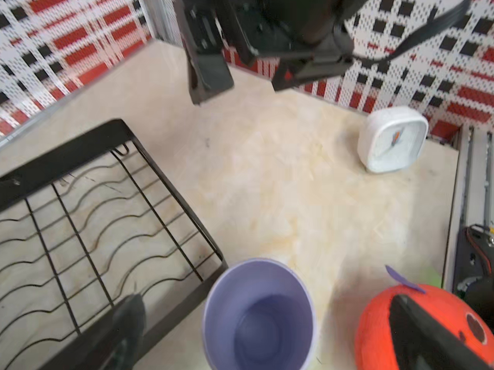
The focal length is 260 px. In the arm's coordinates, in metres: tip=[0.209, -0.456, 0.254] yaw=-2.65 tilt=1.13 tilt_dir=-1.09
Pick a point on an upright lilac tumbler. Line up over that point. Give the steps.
Upright lilac tumbler: at (258, 330)
Spot straight below the gripper: (263, 356)
Error right in the image ≈ -0.006 m
Error up in the image ≈ 0.023 m
Image right, in the arm's axes = (cos(yaw), sin(yaw)) = (cos(-2.65), sin(-2.65)) = (-0.882, -0.472)
Image up, in the arm's axes = (-sin(yaw), cos(yaw)) = (0.472, -0.882)
Move = error right × image right + error up × image up = -0.006 × (-0.882, -0.472) + 0.023 × (0.472, -0.882) = (0.016, -0.017) m
Target = tip + move = (0.209, -0.456) + (0.016, -0.017) = (0.225, -0.473) m
Distance to move = √(0.016² + (-0.017)²) = 0.023 m
Already lined up (within 0.02 m)? 0.023 ≥ 0.02, so no
